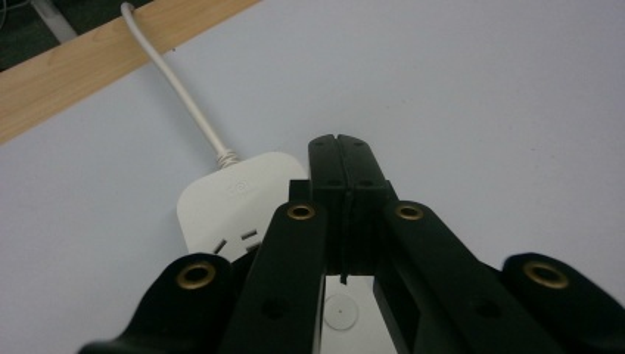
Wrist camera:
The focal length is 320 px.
I'd like the distance from the camera to the surface at (528, 236). Use a full sentence.
The camera's distance to the surface at (528, 236) comes out to 7.4 in.
Quick one: the surface at (369, 257) nearer the lens than the surface at (115, 129)? Return a boolean.
True
Compare the depth of the surface at (270, 70) and the surface at (53, 280). Which is farther? Use a full sentence.
Out of the surface at (270, 70) and the surface at (53, 280), the one further from the camera is the surface at (270, 70).
